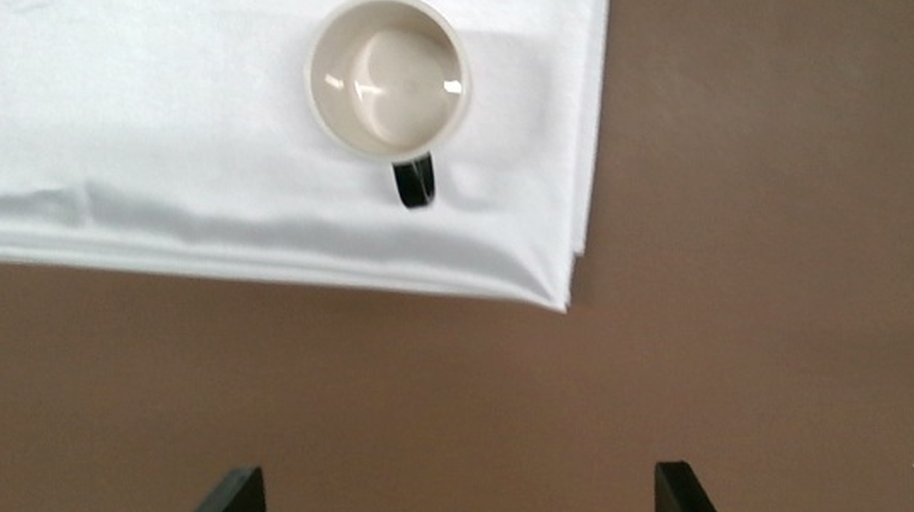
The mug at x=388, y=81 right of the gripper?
No
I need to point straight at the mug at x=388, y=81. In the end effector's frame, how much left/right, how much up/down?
Left by 6.8 centimeters, up by 13.0 centimeters
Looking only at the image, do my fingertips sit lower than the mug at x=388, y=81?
Yes
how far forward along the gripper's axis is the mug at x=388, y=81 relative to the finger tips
31.4 centimeters
